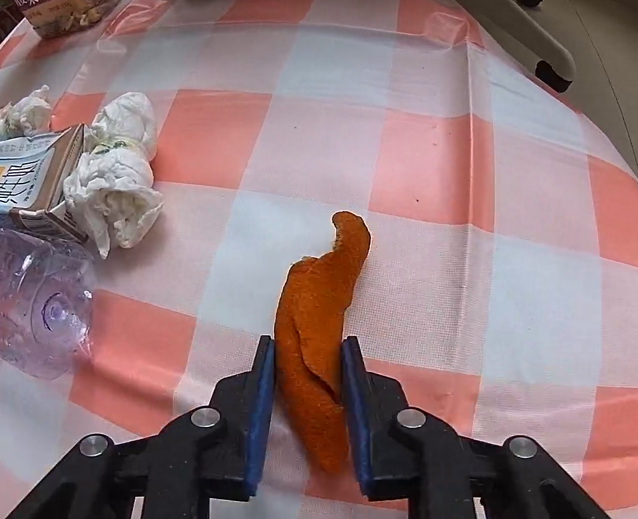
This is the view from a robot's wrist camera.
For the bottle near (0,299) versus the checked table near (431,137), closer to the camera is the bottle.
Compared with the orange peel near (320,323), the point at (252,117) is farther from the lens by 1.8 in.
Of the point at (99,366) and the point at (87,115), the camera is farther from the point at (87,115).
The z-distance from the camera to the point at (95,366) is 5.2 in.
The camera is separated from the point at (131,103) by 5.5 in.
